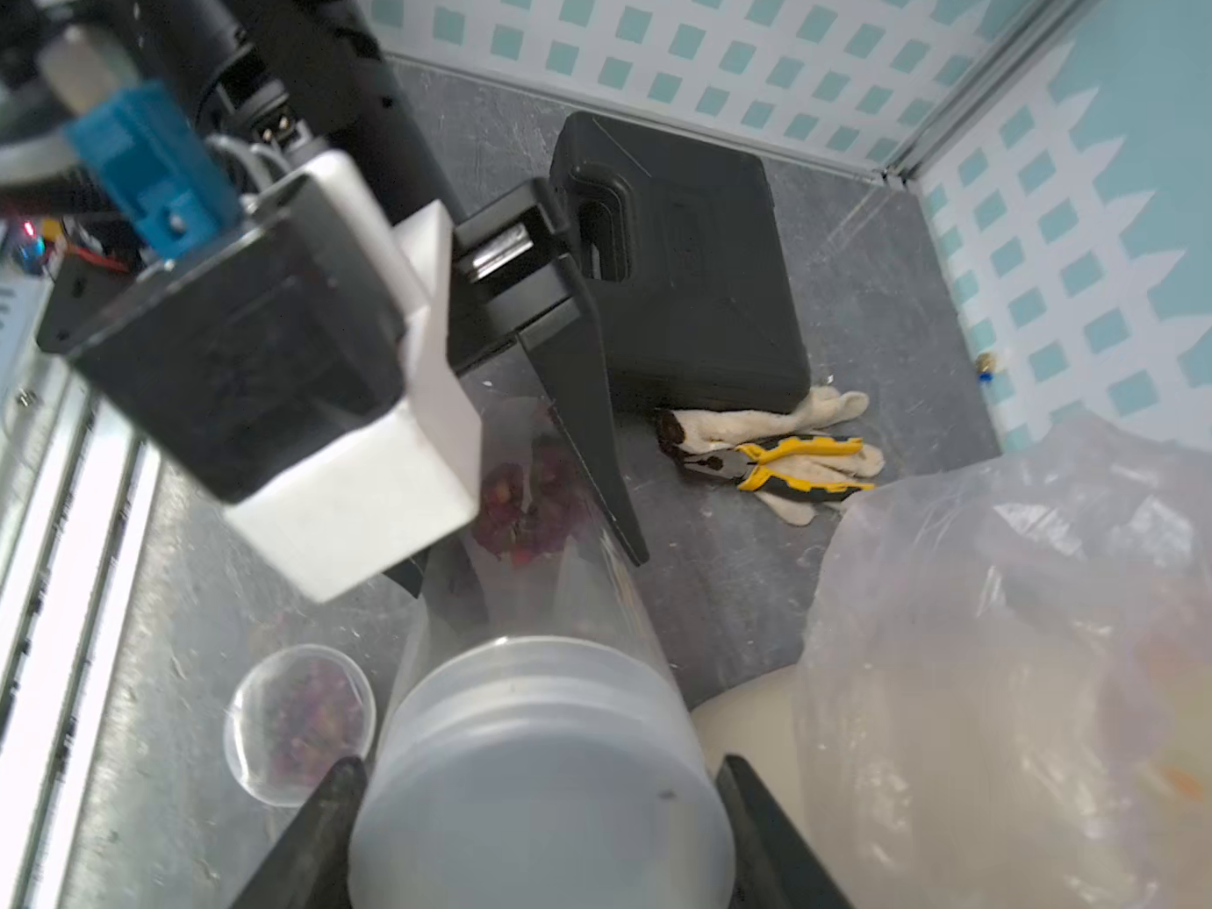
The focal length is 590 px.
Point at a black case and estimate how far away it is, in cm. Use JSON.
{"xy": [671, 199], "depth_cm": 47.1}
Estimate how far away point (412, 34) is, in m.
0.60
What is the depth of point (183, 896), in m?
0.29
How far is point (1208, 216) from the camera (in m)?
0.48
